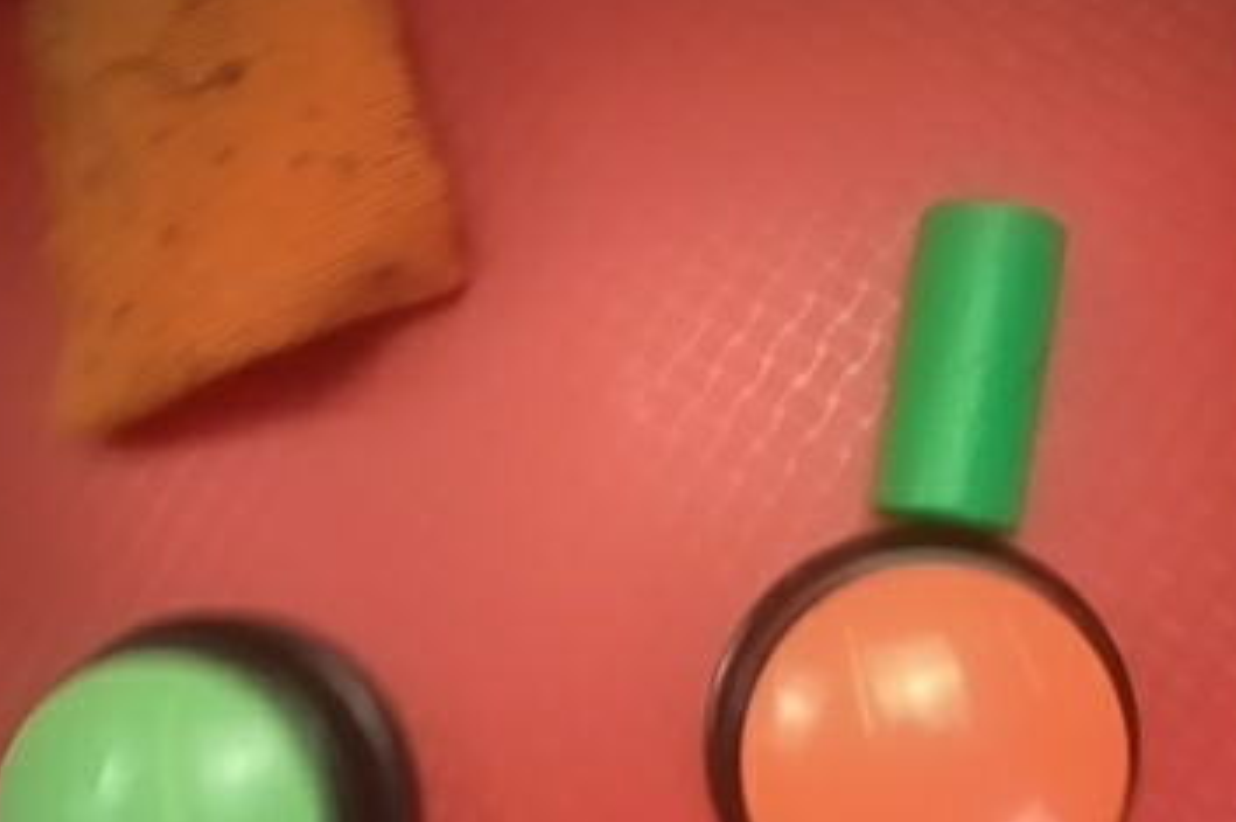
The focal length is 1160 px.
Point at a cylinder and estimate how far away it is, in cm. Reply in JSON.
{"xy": [975, 365], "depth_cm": 22.1}
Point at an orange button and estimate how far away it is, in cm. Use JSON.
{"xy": [929, 743], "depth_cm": 21.4}
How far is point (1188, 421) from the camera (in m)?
0.246
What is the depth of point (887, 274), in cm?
25.0
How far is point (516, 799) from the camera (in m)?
0.247
